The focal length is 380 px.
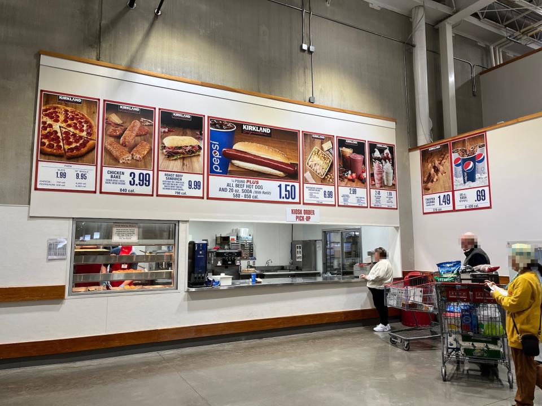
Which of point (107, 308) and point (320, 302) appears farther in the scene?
point (320, 302)

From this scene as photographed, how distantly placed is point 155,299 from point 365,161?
484 centimetres

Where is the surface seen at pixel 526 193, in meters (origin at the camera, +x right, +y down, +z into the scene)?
(4.24, -0.15, 6.34)

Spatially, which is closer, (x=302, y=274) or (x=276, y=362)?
(x=276, y=362)

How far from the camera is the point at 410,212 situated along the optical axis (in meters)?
8.28

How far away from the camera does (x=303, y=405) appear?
366cm

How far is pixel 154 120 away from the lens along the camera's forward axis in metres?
5.91

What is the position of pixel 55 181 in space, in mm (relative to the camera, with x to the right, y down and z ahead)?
(-2919, -295, 5172)

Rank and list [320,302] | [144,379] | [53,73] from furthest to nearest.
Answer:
1. [320,302]
2. [53,73]
3. [144,379]

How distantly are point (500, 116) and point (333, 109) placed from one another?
4747 mm

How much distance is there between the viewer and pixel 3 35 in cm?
507

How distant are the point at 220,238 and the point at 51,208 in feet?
15.4

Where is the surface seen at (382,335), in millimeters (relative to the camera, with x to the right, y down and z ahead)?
(1940, 2304, 6641)

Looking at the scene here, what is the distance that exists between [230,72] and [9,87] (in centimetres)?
327

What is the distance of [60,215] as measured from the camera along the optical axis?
5156 millimetres

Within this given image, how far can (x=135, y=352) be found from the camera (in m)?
5.41

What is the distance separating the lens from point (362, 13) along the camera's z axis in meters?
8.23

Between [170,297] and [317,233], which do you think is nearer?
[170,297]

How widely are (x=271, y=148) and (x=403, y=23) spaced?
15.7ft

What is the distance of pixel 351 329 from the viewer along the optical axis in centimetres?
712

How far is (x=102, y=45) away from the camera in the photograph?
5.69 meters

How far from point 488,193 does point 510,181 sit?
0.42 m

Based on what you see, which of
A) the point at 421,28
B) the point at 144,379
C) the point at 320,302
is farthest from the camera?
the point at 421,28
